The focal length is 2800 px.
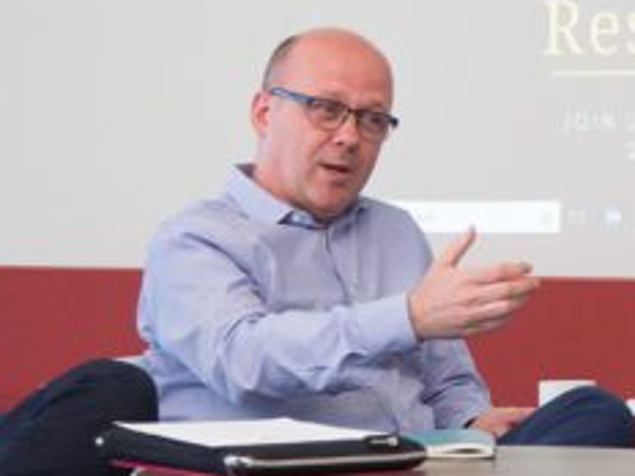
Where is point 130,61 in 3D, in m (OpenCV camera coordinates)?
(-0.37, -0.35, 5.65)

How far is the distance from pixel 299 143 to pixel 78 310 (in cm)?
143

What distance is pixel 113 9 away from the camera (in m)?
5.68

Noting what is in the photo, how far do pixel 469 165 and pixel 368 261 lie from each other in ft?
4.03

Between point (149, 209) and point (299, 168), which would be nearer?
point (299, 168)

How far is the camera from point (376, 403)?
3.93 m

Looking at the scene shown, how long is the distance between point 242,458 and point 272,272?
119 cm

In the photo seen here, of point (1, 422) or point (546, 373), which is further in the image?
point (546, 373)

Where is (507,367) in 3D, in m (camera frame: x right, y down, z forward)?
(0.34, 0.23, 5.00)

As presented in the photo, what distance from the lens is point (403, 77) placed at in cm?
537

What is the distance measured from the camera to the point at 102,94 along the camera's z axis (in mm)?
5693

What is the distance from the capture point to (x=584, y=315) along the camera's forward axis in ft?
16.3

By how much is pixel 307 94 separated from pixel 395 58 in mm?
1400

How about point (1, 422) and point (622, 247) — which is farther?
point (622, 247)

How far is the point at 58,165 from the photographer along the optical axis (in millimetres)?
5741

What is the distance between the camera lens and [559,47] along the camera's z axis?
206 inches

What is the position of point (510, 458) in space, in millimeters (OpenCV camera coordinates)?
(216, 249, 3161)

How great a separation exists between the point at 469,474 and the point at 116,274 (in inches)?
98.7

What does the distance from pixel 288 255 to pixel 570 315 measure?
1.07m

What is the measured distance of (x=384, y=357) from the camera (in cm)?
396

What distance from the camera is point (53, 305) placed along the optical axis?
5412mm
